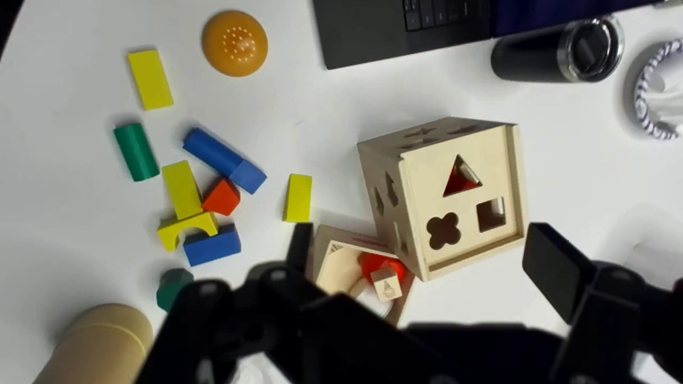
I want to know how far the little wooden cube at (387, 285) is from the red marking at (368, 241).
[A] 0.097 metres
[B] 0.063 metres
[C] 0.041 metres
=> [B] 0.063 metres
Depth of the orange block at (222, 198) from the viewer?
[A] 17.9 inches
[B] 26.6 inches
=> [A] 17.9 inches
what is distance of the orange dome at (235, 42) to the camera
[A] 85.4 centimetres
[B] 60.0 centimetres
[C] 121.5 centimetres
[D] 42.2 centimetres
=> [D] 42.2 centimetres
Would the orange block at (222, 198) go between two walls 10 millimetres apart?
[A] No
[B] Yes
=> [A] No
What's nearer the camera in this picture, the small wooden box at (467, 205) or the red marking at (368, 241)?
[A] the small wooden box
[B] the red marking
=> [A] the small wooden box
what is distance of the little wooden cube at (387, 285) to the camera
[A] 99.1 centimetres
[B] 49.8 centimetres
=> [B] 49.8 centimetres
